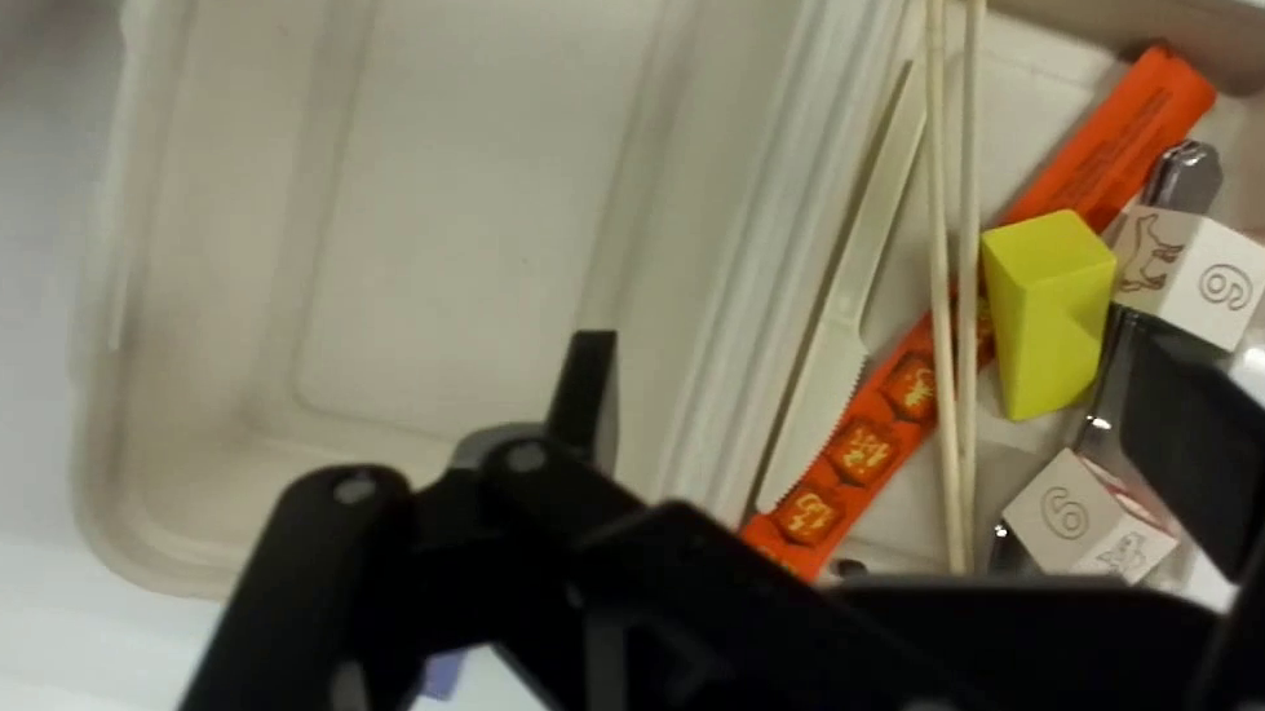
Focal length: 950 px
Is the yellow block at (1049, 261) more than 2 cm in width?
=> yes
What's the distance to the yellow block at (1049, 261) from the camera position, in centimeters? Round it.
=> 27 cm
